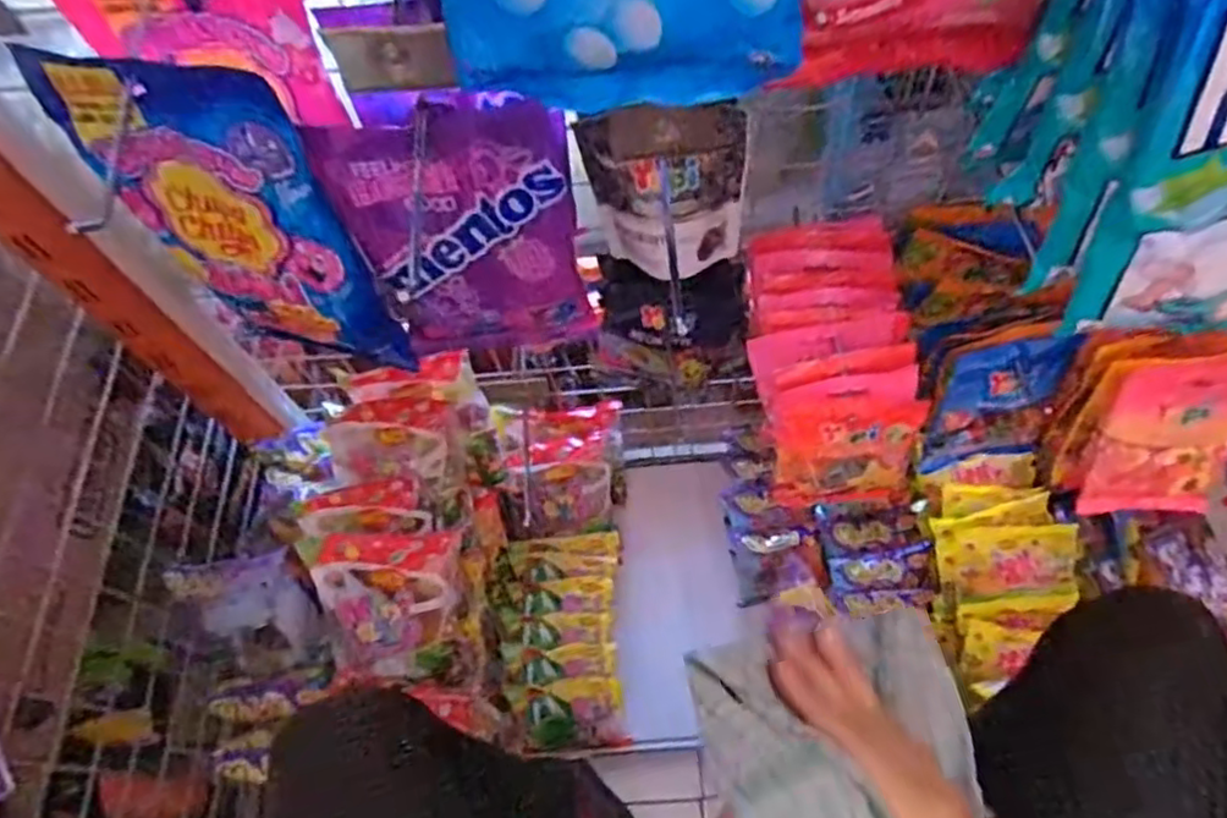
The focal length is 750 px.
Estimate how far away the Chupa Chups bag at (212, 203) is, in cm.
44.1
